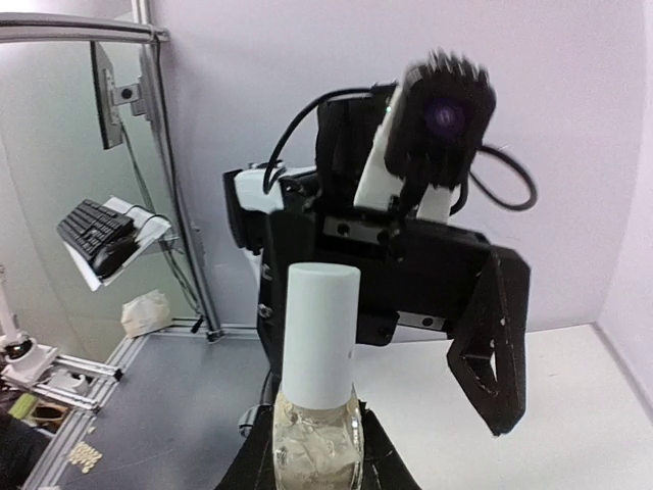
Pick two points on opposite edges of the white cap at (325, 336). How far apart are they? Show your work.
Actual span ≈ 1.6 cm
Edges: (285, 334), (354, 338)
Span in the image = √((354 - 285)² + (338 - 334)²) = 69 px
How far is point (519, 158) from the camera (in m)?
0.612
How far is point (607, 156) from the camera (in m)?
0.575
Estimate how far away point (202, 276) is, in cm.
80.9
